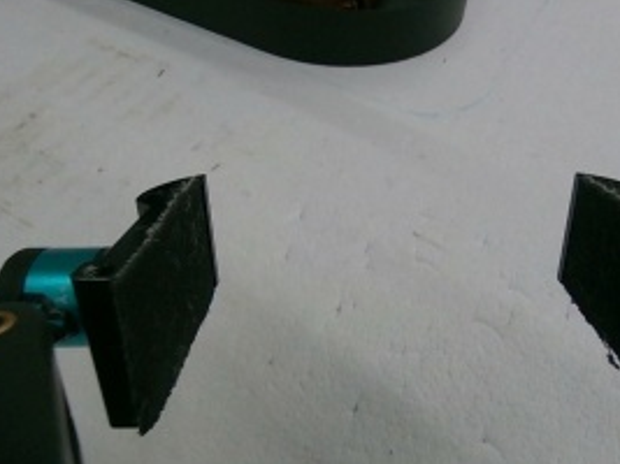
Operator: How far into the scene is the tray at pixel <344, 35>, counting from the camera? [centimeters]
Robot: I'd say 23.9 centimeters.
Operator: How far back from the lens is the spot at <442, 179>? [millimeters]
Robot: 203 millimeters.
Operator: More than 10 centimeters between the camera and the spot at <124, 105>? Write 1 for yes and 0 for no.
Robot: 1
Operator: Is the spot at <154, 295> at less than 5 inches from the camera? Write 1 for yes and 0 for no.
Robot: 1
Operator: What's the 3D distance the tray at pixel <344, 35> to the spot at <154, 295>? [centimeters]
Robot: They're about 19.1 centimeters apart.
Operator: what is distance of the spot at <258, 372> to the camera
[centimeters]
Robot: It's about 15.1 centimeters away.
